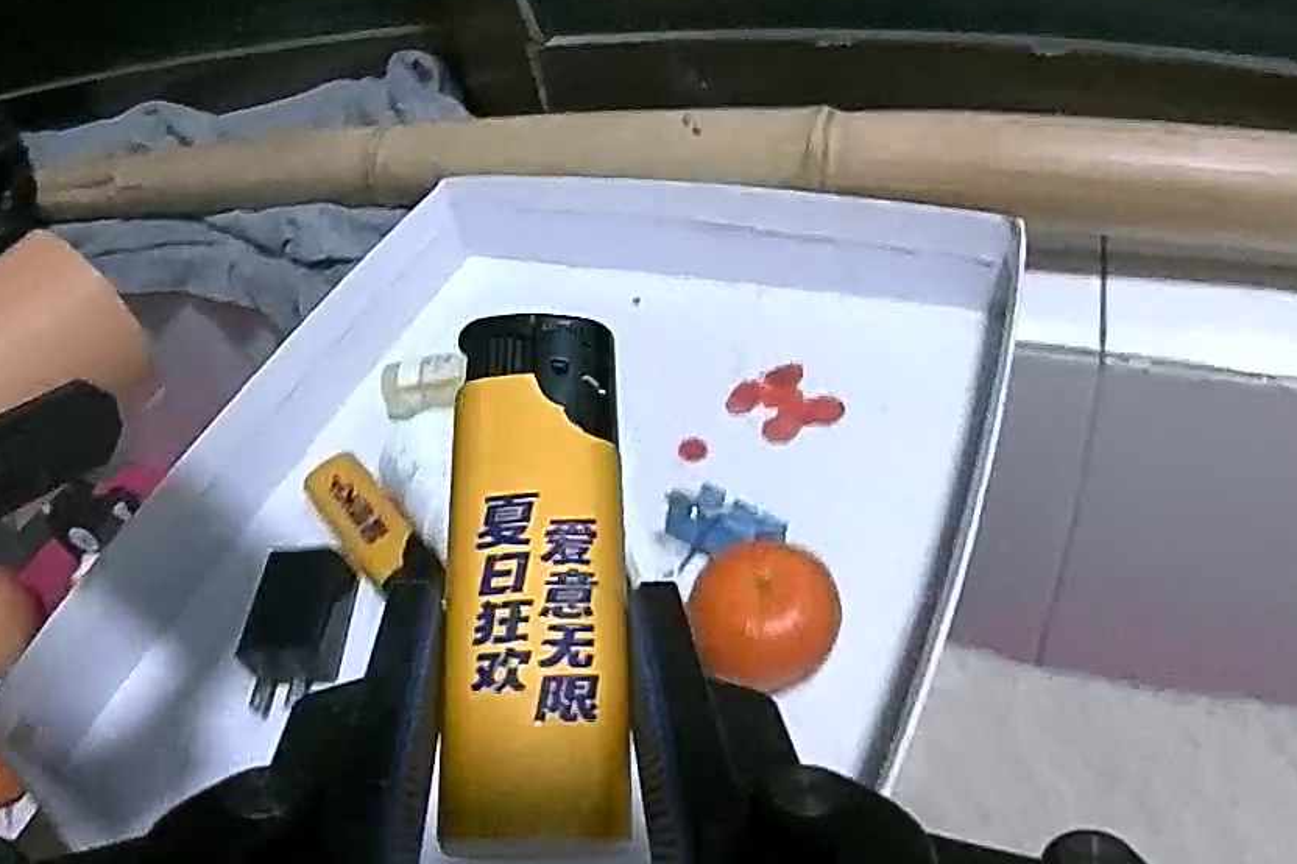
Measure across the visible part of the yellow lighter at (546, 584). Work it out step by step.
Actual size ≈ 2.2 cm
Edge pixels: (446, 584), (624, 584)
Apparent size = 624 - 446 = 178 px
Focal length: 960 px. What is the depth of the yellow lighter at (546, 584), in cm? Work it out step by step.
Distance = focal length × actual size / apparent size = 960 × 2.2 / 178 = 11.9 cm
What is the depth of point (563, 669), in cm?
10.7
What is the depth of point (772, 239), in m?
0.36
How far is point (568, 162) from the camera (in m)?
0.40
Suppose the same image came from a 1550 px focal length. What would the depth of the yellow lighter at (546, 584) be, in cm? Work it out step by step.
Distance = focal length × actual size / apparent size = 1550 × 2.2 / 178 = 19.2 cm
